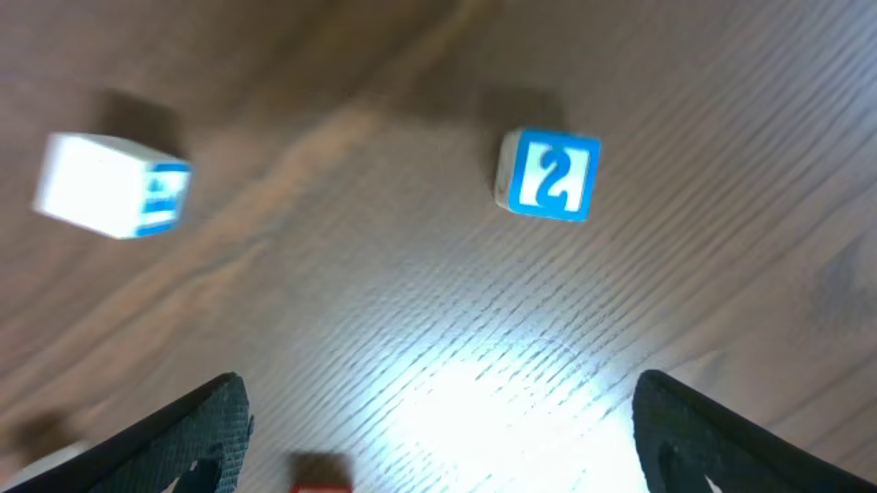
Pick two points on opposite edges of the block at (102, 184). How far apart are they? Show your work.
Real size: about 5.9 cm
Edges: (42, 168), (181, 205)
Size in the image = sqrt((181 - 42)^2 + (205 - 168)^2) = 144 px
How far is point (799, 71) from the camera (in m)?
0.184
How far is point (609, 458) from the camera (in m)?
0.212
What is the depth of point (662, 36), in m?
0.180
